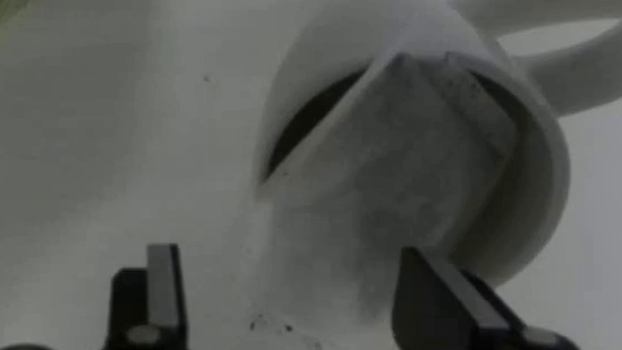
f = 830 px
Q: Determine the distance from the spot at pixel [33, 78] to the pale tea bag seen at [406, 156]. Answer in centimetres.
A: 17.5 cm
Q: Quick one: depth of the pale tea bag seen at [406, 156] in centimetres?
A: 19.2 cm
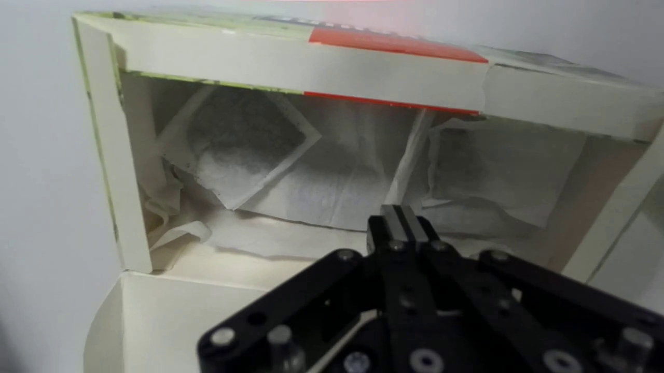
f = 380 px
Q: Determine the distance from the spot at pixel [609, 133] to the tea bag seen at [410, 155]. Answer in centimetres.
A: 9.6 cm
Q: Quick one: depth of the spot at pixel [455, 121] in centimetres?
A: 22.4 cm
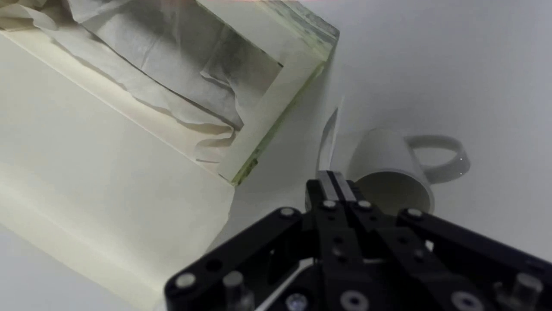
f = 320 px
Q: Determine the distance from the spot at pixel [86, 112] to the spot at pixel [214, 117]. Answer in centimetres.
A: 10.8 cm
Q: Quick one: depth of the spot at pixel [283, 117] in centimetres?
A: 23.0 cm
